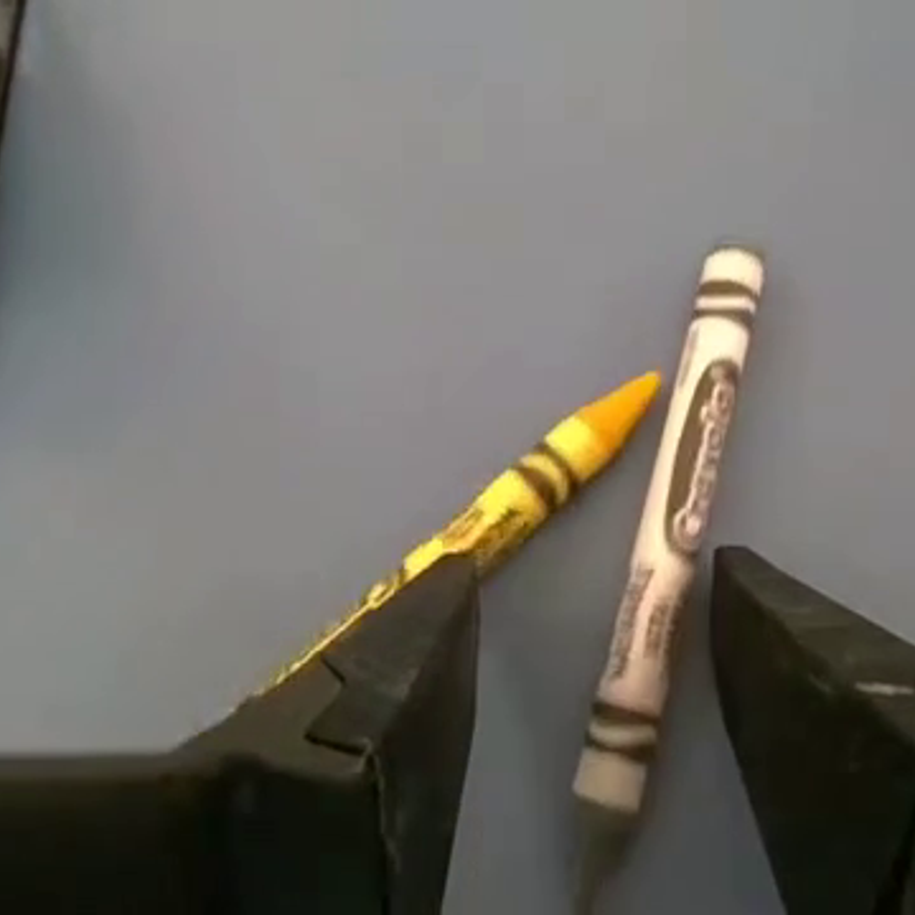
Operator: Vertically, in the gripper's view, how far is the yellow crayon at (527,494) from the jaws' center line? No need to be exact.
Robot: 11 millimetres up
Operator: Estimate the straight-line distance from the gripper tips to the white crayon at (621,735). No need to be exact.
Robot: 18 millimetres
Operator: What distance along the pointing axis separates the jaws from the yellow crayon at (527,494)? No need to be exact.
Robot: 7 millimetres
